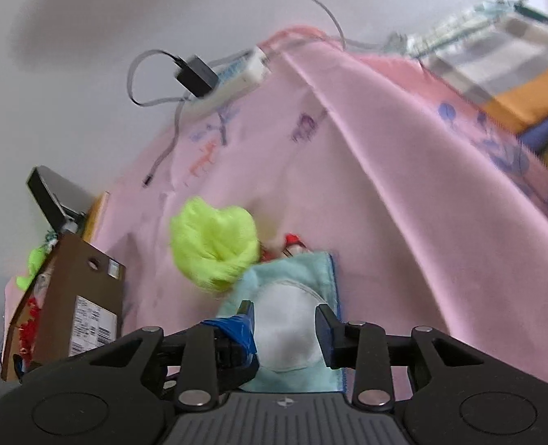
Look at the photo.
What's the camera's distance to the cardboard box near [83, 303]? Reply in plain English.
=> It's about 12.1 inches away.
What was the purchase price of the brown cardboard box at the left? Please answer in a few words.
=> Cannot be determined from the photo.
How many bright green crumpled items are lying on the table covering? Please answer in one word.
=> One
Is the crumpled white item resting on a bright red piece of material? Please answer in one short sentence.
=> No, the material beneath the crumpled white item is teal, not red.
